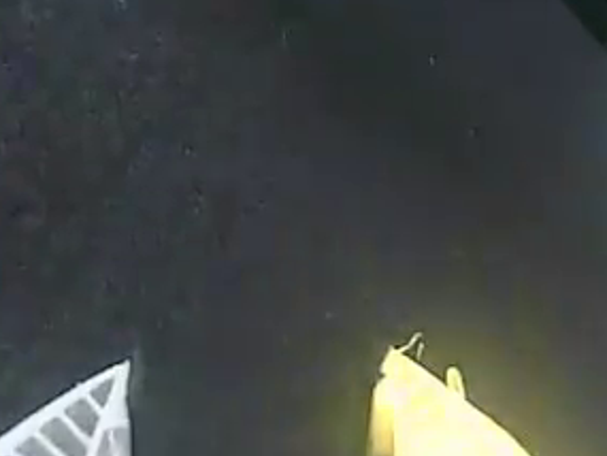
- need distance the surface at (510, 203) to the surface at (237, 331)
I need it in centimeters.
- 12.7 centimeters
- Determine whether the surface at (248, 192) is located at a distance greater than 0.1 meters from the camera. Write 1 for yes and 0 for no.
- 1
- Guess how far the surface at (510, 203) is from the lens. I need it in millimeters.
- 319 millimeters
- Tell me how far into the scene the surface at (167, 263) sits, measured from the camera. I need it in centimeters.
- 22.5 centimeters
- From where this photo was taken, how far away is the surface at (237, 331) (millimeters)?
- 229 millimeters
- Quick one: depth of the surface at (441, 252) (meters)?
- 0.287 meters
